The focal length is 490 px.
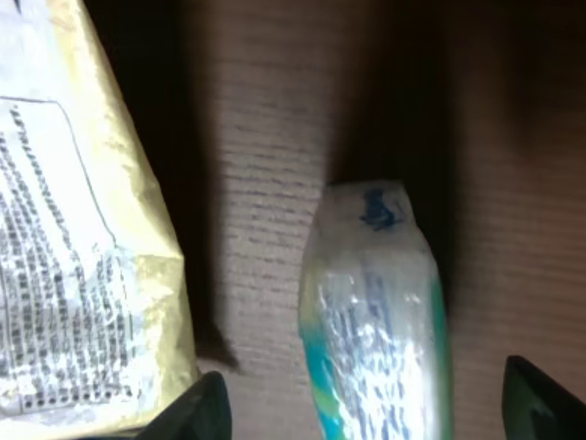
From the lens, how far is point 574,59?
0.375 feet

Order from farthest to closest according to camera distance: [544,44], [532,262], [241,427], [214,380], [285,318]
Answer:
[241,427] → [285,318] → [532,262] → [544,44] → [214,380]

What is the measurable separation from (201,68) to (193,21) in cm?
1.1

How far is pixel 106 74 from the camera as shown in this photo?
0.101 metres

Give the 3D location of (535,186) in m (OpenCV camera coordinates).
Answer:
(0.067, -0.009, 0.127)

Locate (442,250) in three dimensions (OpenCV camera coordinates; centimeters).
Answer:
(4.4, 0.9, 13.9)

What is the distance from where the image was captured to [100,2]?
0.429 ft

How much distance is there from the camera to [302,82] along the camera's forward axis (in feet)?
0.422

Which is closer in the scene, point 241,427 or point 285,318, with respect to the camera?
point 285,318

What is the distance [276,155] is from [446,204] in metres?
0.049

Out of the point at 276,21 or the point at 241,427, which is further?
the point at 241,427

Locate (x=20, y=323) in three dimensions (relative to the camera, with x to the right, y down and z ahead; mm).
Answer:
(-68, 26, 131)

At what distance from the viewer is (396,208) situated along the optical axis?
0.363ft

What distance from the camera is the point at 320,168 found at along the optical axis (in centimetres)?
13.6

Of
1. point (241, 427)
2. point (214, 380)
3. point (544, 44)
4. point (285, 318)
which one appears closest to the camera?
point (214, 380)

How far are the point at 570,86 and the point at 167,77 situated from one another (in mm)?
105

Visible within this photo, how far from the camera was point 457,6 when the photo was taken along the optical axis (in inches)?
4.55

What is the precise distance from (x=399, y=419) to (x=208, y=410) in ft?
0.126

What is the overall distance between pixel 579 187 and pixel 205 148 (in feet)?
0.340

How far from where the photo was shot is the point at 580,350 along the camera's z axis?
144mm

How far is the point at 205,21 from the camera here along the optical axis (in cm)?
12.7

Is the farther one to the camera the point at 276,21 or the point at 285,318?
the point at 285,318
